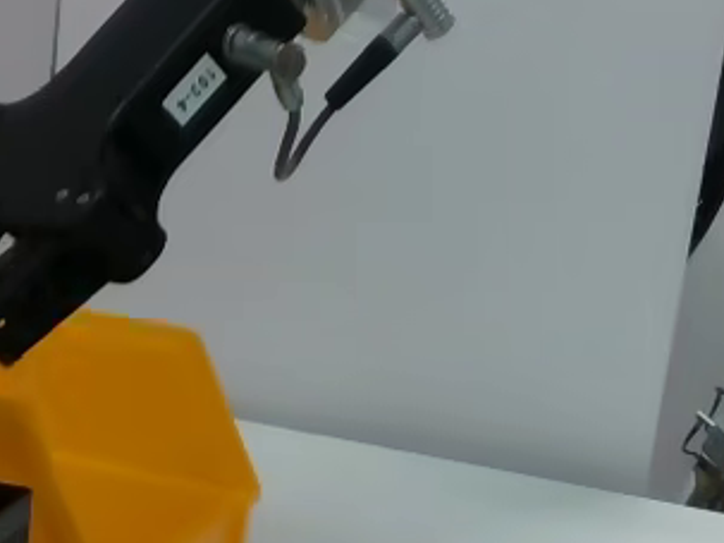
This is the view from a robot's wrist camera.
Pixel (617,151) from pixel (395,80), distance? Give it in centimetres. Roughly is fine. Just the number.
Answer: 14
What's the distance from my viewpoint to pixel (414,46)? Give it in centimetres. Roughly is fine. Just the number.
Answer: 86
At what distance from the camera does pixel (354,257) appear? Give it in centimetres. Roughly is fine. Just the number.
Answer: 89
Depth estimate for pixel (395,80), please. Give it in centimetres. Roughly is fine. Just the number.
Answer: 87
